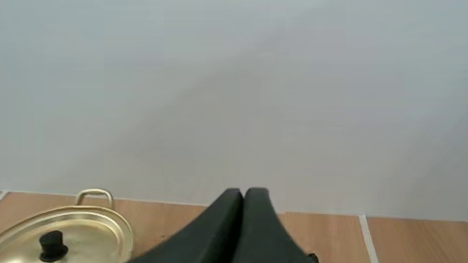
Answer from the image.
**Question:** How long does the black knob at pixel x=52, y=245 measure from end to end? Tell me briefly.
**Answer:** About 0.034 metres.

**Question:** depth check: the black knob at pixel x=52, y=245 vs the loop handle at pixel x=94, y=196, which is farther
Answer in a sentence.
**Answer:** The loop handle is more distant.

